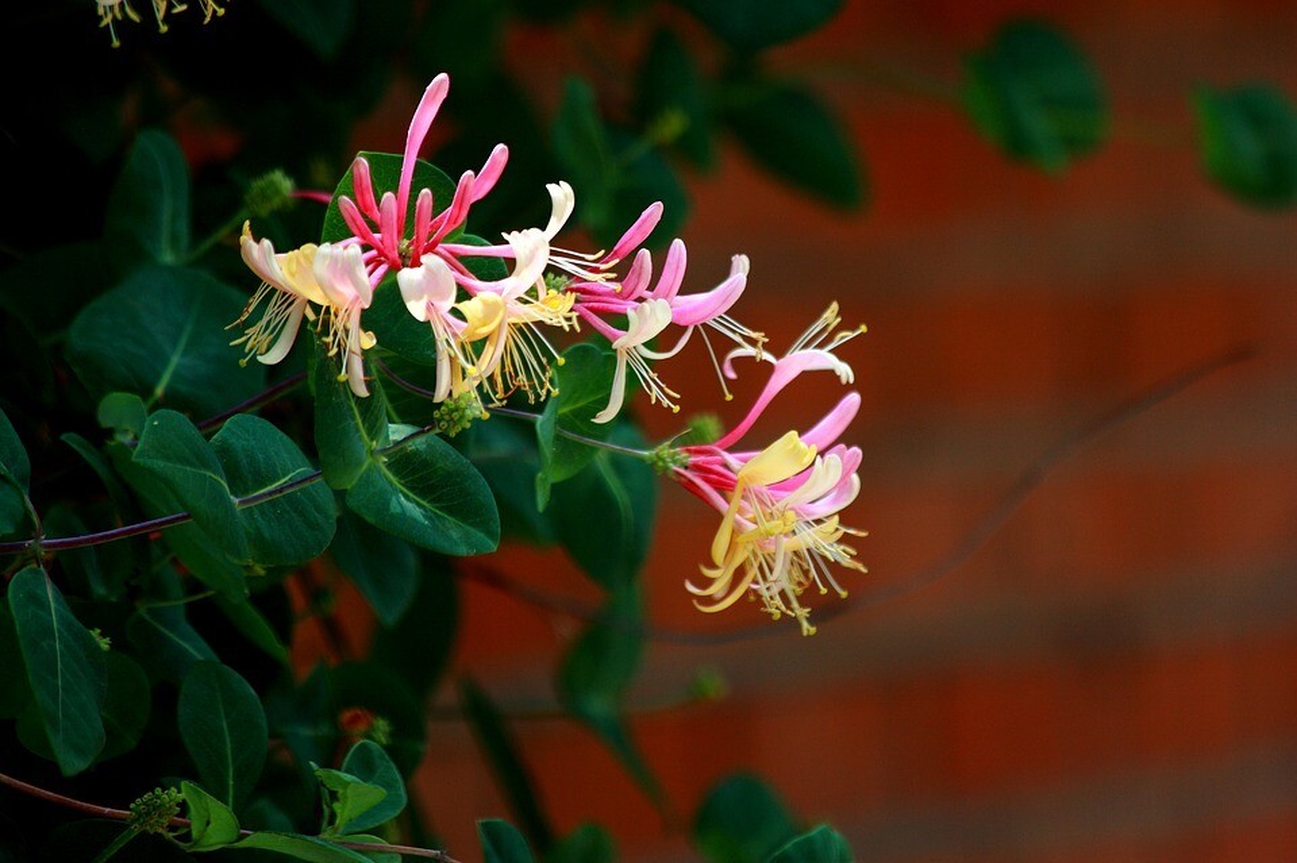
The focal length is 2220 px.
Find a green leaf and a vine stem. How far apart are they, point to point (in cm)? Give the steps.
Green leaf: at (60, 670), depth ≈ 49.0 cm
Vine stem: at (515, 413), depth ≈ 52.9 cm
Difference across the image ≈ 11.3 cm
Depth difference = 52.9 - 49.0 = 3.9 cm
Total distance = sqrt(difference across the image^2 + depth difference^2) = sqrt(11.3^2 + 3.9^2) = 12.0 cm
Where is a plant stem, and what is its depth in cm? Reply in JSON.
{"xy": [254, 401], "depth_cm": 53.4}
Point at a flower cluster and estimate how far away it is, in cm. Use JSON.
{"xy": [566, 301], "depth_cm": 49.7}
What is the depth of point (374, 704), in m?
0.628
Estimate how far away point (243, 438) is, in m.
0.506
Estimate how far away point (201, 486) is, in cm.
48.4
